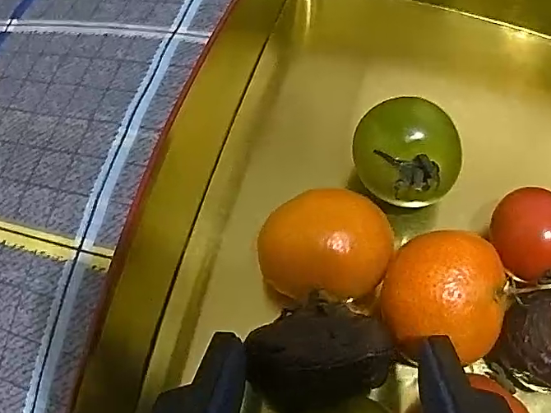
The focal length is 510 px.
Input: Must the green tomato seen at [406, 142] go left or right to be in the horizontal centre of the picture?
Output: Left
Input: Is the green tomato seen at [406, 142] wider than 50 millimetres across?
Output: No
